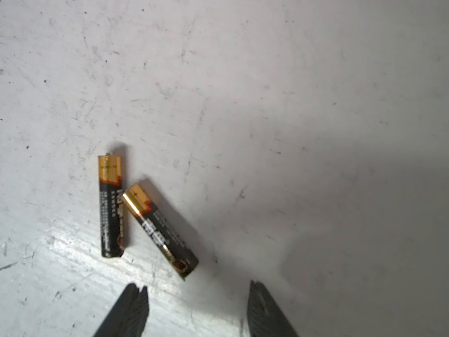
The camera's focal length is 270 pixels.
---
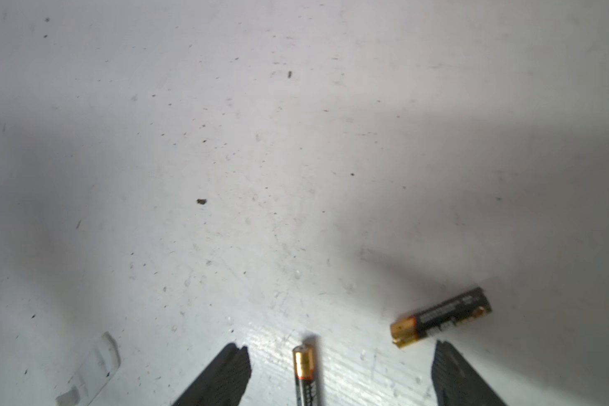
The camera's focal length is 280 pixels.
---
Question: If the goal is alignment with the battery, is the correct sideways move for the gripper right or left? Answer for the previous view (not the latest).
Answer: Left

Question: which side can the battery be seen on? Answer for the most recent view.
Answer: Right

